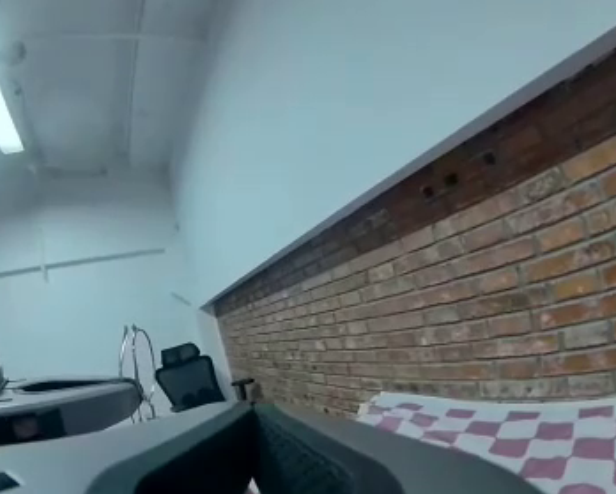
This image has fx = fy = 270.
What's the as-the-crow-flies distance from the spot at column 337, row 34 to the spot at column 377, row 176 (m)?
approx. 0.481 m
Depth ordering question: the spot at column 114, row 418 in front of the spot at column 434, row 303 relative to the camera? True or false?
true
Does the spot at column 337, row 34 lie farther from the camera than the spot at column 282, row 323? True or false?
false
